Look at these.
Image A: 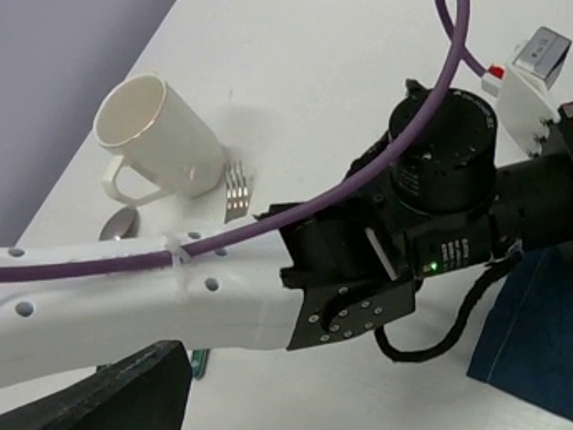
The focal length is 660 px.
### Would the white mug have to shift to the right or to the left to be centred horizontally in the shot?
right

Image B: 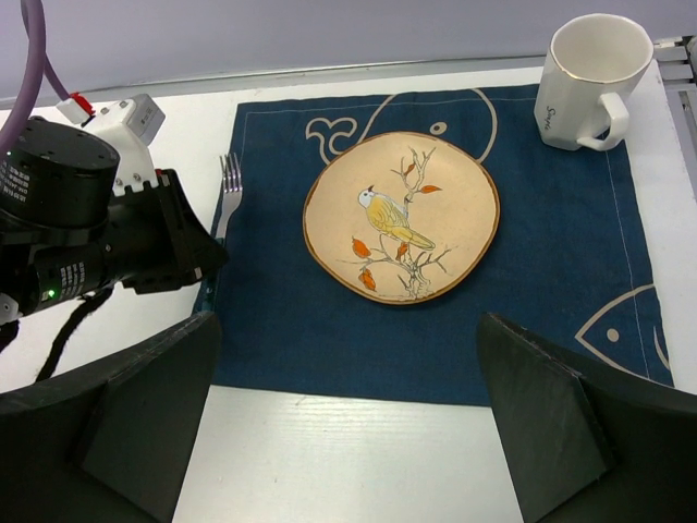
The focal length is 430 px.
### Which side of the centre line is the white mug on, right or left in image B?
right

